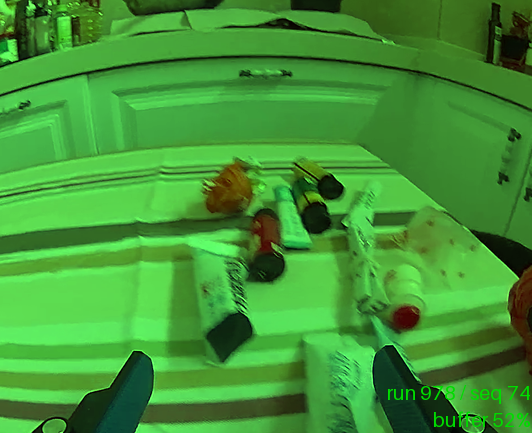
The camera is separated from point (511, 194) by 0.579 m.
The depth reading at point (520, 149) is 0.543 m.
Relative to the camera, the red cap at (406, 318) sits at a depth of 0.180 m.
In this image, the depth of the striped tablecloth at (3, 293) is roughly 0.201 m.
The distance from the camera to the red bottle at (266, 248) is 0.224 m.
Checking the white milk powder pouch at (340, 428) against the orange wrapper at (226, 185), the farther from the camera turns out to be the orange wrapper.
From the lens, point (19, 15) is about 0.594 m away.
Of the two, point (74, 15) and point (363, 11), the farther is point (363, 11).
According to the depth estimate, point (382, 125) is 0.882 m from the camera.
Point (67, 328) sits 0.178 m from the camera.
